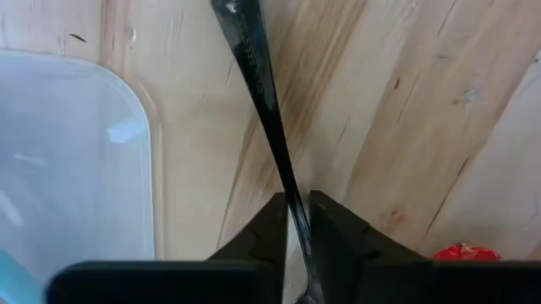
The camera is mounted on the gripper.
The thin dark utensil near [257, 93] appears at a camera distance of 9.0 centimeters.
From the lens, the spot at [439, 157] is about 10.0 centimeters away.
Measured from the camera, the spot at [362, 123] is 9.7 centimeters away.
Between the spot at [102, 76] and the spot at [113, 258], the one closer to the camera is the spot at [102, 76].
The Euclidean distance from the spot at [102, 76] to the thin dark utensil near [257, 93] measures 5.5 centimeters.
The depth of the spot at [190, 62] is 8.9 centimeters.
